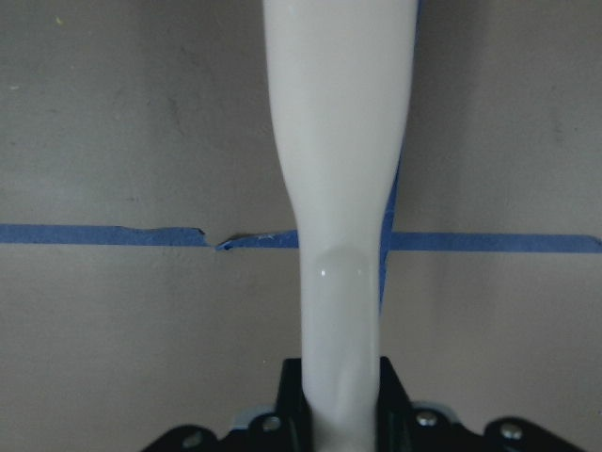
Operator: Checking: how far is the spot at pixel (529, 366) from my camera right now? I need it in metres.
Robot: ~0.245 metres
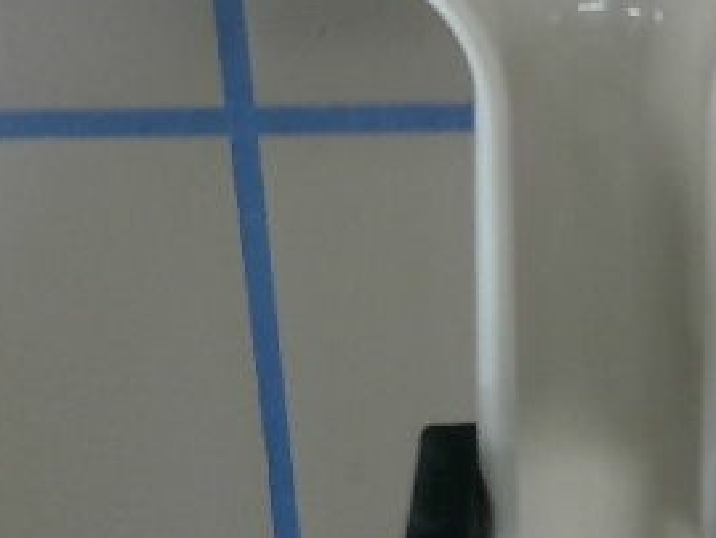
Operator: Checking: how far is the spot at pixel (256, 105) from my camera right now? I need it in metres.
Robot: ~0.392 metres
